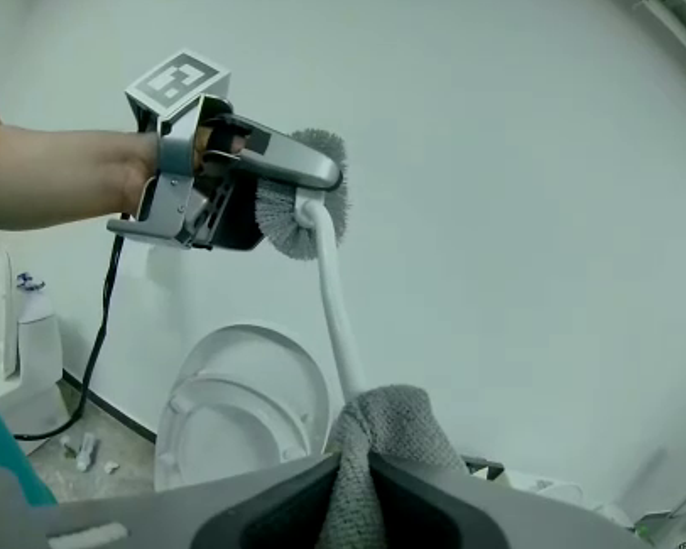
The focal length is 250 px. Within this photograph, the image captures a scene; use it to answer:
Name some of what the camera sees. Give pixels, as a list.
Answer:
- grey cloth [359,497]
- white handle [332,299]

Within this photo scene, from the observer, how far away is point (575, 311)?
0.586 metres

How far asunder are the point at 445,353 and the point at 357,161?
1.838 ft

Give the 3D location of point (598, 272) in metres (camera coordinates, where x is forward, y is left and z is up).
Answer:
(0.560, -0.753, 0.044)

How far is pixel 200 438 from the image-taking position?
451 millimetres

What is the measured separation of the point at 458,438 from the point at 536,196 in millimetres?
781

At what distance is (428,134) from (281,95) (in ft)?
1.263

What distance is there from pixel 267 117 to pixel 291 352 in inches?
23.27

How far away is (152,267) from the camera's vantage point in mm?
729

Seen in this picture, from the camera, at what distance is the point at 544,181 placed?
56.1 centimetres

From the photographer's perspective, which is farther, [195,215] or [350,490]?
[195,215]

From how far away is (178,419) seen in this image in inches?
16.02

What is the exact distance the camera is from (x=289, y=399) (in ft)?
1.579

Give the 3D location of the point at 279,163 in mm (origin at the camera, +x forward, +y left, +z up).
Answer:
(189, 47, 84)

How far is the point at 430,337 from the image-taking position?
0.659 metres

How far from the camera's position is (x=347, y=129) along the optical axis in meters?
0.615

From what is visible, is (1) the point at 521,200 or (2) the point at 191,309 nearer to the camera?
(1) the point at 521,200

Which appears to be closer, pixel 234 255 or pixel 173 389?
pixel 173 389
